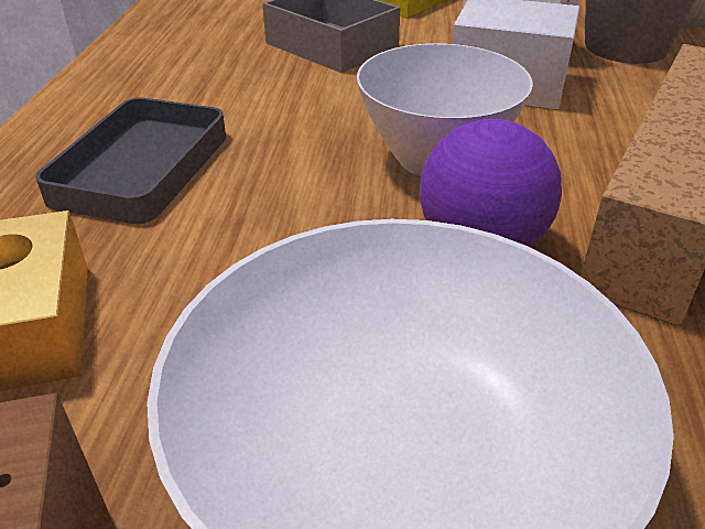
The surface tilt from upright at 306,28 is 0°.
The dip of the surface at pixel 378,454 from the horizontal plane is 0°.
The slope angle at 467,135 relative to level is 23°.
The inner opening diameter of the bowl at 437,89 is 9.5 cm.
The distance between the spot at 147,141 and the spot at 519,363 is 27.6 cm.
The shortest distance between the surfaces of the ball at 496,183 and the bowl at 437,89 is 0.8 cm.
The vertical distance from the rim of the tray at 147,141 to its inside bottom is 1.5 cm.
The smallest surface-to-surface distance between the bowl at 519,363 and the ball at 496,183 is 1.7 cm.
